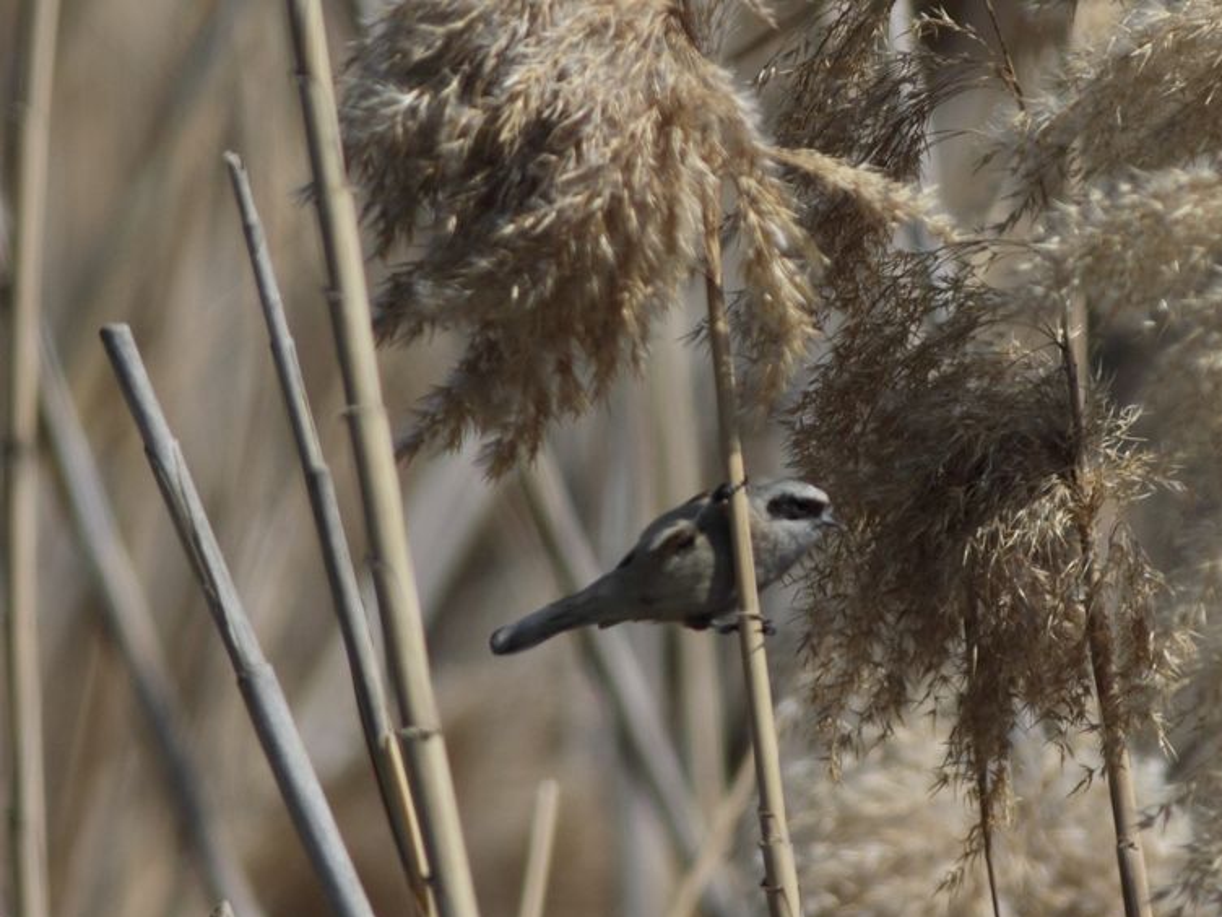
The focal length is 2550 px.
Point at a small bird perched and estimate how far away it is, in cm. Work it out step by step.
Pixel: (686, 564)
Endpoints: (494, 649), (826, 503)
Size in the image = √((826 − 494)² + (649 − 503)²) = 363 px
Physical size ≈ 11.6 cm
Distance = focal length × physical size ÷ size in the image = 2550 × 11.6 ÷ 363 = 81.5 cm
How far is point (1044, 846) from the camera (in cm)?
83.3
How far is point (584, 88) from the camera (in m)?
0.603
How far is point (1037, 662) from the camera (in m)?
0.623
